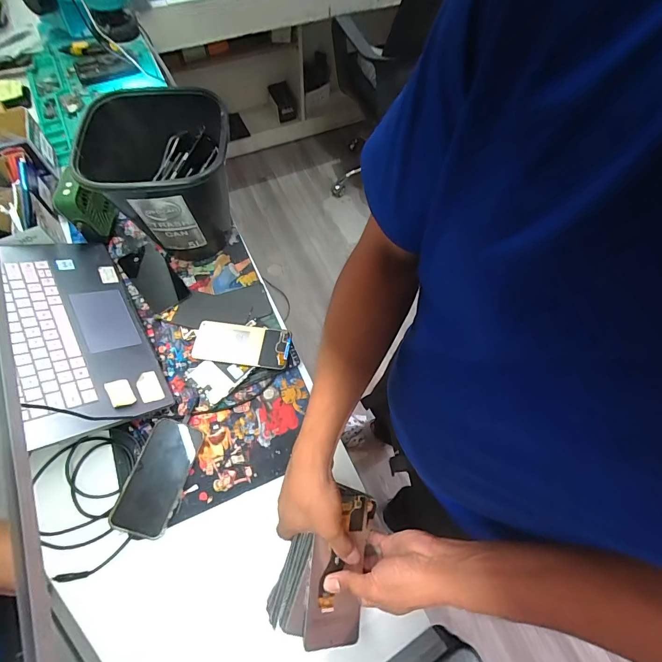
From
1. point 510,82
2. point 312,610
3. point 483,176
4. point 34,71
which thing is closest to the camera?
point 510,82

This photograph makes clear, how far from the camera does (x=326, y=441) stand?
0.390 metres

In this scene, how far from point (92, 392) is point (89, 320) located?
0.446 ft

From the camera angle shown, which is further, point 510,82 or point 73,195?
point 73,195

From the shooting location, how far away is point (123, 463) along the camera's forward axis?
53.6 cm

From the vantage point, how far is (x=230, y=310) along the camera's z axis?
2.155ft

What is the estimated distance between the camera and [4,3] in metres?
0.954

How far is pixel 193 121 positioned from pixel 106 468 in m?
0.558

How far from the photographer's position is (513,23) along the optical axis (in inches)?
6.77

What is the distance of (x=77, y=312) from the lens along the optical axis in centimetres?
58.6

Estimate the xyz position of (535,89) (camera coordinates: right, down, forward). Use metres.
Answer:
(0.096, -0.113, 0.172)

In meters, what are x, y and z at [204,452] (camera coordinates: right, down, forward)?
(-0.190, 0.182, 0.551)

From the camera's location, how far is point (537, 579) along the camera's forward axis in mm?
323

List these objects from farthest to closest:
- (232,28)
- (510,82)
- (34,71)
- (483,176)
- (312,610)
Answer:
(232,28)
(34,71)
(312,610)
(483,176)
(510,82)

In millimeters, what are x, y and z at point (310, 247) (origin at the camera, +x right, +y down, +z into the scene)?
(-100, -411, 1806)

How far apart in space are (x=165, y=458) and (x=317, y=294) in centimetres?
138.0

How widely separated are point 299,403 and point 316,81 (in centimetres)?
193.9

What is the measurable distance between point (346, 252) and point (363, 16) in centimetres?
93.8

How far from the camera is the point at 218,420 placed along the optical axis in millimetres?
572

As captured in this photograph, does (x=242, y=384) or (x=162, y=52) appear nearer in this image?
(x=242, y=384)

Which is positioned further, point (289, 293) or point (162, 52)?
point (289, 293)

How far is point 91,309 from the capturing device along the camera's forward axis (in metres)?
0.601

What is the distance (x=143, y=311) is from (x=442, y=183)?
577 mm
